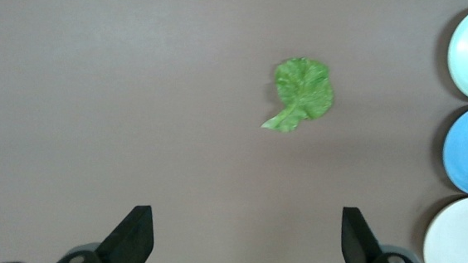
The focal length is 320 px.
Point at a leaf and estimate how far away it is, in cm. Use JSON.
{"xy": [302, 79], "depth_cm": 62.8}
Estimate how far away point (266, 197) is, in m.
0.670
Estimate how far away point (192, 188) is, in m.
0.659
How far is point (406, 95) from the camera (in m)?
0.659
